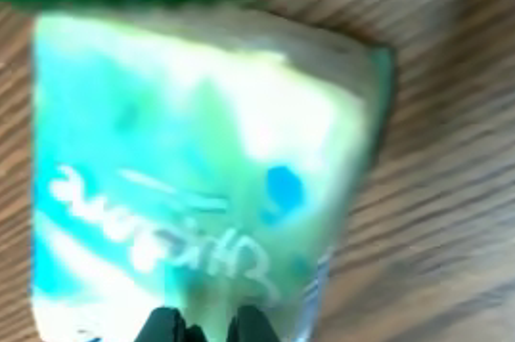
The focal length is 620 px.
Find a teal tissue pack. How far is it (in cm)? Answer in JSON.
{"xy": [209, 107], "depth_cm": 9.1}
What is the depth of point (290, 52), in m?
0.091
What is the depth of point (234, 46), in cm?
9.0
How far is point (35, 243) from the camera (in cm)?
11.4
